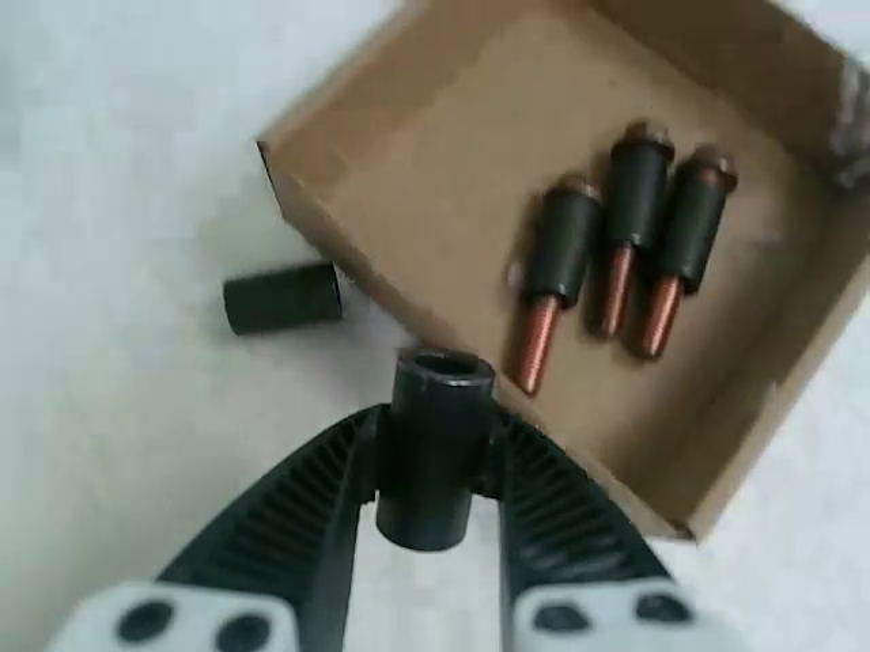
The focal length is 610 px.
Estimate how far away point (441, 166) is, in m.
0.224
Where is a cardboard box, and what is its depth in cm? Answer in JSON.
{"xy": [316, 204], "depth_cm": 17.1}
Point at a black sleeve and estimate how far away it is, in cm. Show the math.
Pixel: (435, 463)
Edge pixels: (421, 550), (454, 350)
Apparent span = √((454 − 421)² + (550 − 350)²) = 203 px
Actual span ≈ 4.1 cm
Depth = focal length × actual span / apparent span = 610 × 4.1 / 203 = 12.3 cm
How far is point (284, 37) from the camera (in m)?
0.252
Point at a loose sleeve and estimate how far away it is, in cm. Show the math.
Pixel: (282, 298)
Edge pixels: (226, 309), (339, 289)
Apparent span = √((339 − 226)² + (309 − 289)²) = 115 px
Actual span ≈ 3.6 cm
Depth = focal length × actual span / apparent span = 610 × 3.6 / 115 = 19.1 cm
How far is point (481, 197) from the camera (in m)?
0.222
